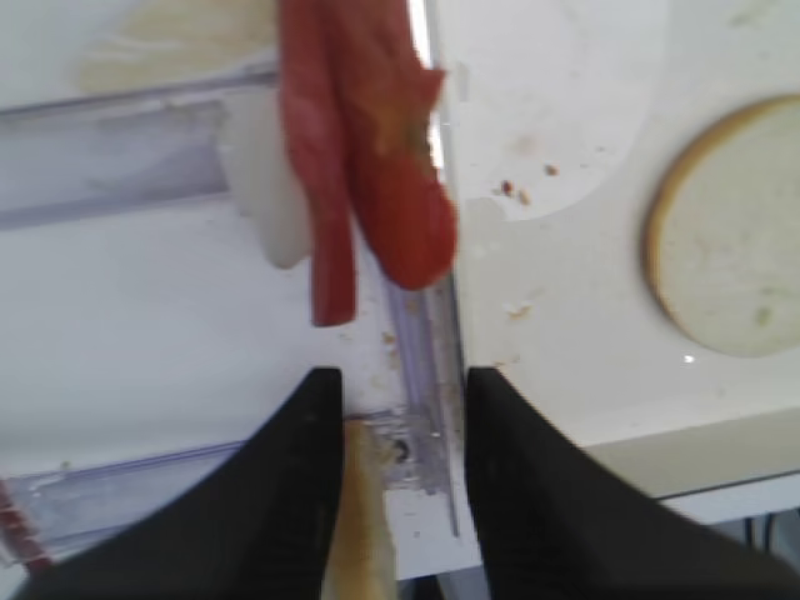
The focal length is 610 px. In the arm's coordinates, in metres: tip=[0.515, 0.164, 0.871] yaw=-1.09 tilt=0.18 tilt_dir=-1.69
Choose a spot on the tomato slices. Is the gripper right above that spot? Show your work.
Tomato slices: pixel (369, 150)
Where the gripper would land: (374, 283)
Gap right in the picture ≈ 0.000 m
Gap up in the picture ≈ 0.038 m
Picture right, in the arm's axes = (cos(yaw), sin(yaw)) = (cos(-1.09), sin(-1.09)) = (0.462, -0.887)
Picture up, in the arm's axes = (-sin(yaw), cos(yaw)) = (0.887, 0.462)
Move = gap right × picture right + gap up × picture up = 0.000 × (0.462, -0.887) + 0.038 × (0.887, 0.462) = (0.034, 0.018) m
New position = tip + move = (0.515, 0.164) + (0.034, 0.018) = (0.549, 0.182) m
Distance to move = √(0.034² + 0.018²) = 0.038 m
Lined up (within 0.02 m)? 0.038 ≥ 0.02, so no
